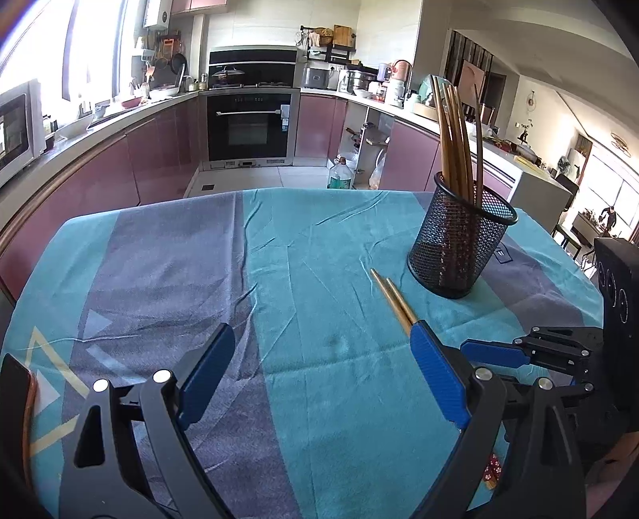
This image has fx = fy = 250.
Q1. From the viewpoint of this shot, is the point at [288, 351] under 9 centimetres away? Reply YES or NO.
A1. NO.

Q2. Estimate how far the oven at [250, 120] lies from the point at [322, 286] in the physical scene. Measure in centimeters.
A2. 214.3

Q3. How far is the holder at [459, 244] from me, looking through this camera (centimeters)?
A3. 17.9

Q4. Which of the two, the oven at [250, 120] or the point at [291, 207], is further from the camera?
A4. oven at [250, 120]

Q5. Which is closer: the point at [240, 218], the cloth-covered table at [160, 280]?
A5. cloth-covered table at [160, 280]

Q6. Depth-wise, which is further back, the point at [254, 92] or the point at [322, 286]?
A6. point at [254, 92]

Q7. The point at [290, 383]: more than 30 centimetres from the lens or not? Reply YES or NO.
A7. NO.

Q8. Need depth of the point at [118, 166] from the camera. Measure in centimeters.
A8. 57.9

